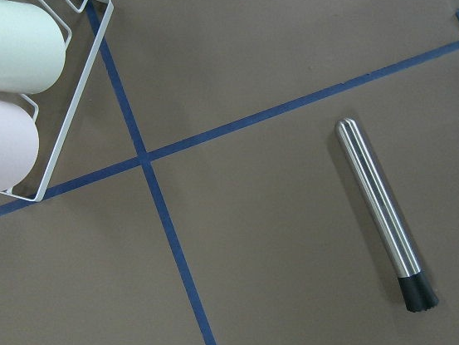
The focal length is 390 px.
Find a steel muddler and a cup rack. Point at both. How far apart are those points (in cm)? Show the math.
Steel muddler: pixel (385, 214), depth: about 40.6 cm
Cup rack: pixel (75, 104), depth: about 40.6 cm
Gap in the image plane: about 34.7 cm
Depth gap = 40.6 - 40.6 = 0.0 cm
Straight-line distance = sqrt(gap in the image plane^2 + depth gap^2) = sqrt(34.7^2 + 0.0^2) = 34.7 cm
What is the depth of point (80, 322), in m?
0.379
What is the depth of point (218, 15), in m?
0.435
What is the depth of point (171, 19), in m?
0.430
